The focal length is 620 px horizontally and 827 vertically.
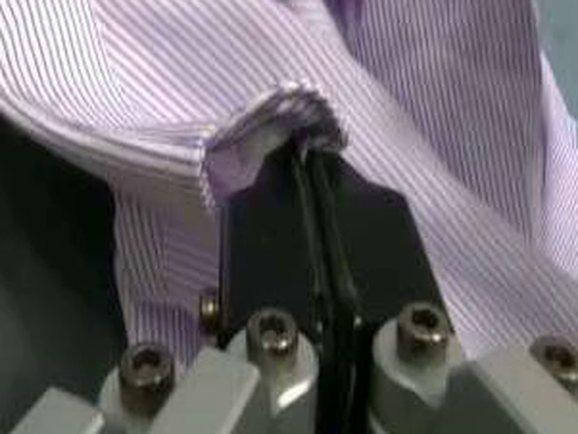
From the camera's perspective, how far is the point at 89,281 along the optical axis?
7.79 inches

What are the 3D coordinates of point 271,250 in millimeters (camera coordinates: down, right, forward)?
(4, -3, 112)

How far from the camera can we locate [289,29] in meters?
0.17

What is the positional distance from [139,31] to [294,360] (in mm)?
114

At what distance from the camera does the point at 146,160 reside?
5.67 inches

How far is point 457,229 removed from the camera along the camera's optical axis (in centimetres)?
17.4

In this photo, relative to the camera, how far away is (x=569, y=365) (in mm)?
91

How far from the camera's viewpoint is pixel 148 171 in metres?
0.14

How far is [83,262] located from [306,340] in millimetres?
122

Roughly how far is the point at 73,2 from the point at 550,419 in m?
0.15

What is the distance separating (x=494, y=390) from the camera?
7.7 centimetres

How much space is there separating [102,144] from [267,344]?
0.250 ft

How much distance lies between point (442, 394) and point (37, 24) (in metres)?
0.14

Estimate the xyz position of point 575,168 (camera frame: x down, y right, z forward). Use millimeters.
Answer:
(-21, 155, 355)

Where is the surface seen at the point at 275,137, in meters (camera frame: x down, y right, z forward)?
(-0.013, -0.003, 0.140)

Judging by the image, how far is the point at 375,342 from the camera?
9.5 cm

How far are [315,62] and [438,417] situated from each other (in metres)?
0.10

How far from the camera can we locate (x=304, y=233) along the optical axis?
4.58 inches
